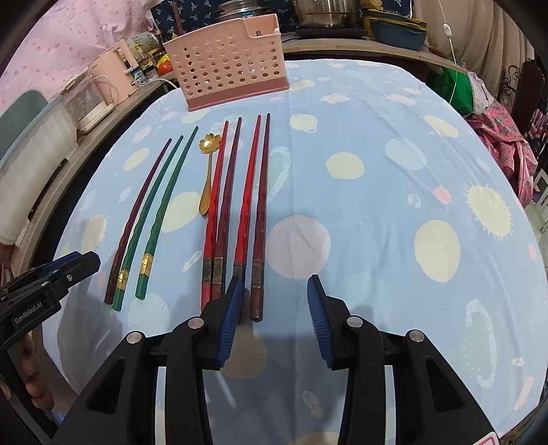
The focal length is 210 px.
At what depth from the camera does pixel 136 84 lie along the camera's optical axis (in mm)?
555

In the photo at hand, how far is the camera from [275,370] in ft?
0.34

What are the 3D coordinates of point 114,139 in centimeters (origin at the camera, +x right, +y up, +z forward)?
(-41.5, 23.4, 39.5)

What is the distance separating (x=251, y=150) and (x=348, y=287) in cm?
16.3

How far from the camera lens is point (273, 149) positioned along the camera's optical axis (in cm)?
20.6

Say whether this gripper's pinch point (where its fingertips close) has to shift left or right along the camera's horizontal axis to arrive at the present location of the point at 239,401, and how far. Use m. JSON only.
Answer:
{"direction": "left", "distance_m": 0.023}

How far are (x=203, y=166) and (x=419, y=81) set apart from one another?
47.1 cm

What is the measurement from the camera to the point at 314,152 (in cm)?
19.2

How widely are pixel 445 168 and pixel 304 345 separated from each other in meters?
0.21

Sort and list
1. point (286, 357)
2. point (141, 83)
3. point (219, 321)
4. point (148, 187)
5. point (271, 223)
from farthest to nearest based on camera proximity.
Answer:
point (141, 83) → point (148, 187) → point (271, 223) → point (286, 357) → point (219, 321)

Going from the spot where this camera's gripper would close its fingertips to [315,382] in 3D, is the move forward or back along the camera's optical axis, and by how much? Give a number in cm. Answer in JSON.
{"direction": "back", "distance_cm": 3.2}

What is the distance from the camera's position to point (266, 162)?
196 millimetres

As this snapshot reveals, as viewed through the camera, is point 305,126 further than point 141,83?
No

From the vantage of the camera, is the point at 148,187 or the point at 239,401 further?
the point at 148,187

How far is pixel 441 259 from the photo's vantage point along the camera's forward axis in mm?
118

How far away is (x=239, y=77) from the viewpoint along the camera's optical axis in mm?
277

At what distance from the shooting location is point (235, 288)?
0.357 ft

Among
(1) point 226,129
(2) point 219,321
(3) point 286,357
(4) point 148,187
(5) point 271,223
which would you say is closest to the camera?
(2) point 219,321

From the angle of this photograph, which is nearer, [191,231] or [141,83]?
[191,231]

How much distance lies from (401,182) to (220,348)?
17.9 cm

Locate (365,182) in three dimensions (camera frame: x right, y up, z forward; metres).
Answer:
(0.076, 0.040, 0.164)

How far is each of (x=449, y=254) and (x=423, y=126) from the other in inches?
6.93

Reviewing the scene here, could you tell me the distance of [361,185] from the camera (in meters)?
0.16

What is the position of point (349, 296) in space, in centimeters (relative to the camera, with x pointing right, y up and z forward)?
(4.6, -4.1, 12.1)

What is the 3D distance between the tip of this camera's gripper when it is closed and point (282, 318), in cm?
1.9

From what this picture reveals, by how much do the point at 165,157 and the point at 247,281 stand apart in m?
0.21

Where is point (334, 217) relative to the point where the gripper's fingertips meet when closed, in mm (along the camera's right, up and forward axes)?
(42, 46, 23)
